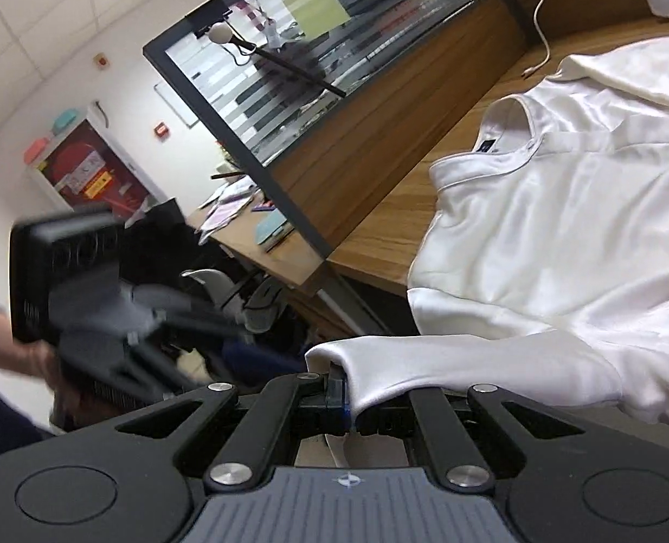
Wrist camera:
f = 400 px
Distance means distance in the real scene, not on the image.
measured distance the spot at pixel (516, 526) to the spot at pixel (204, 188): 388.1 cm
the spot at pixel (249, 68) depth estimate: 45.5 cm
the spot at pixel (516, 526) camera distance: 4.3 cm
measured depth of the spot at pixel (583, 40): 52.0 cm
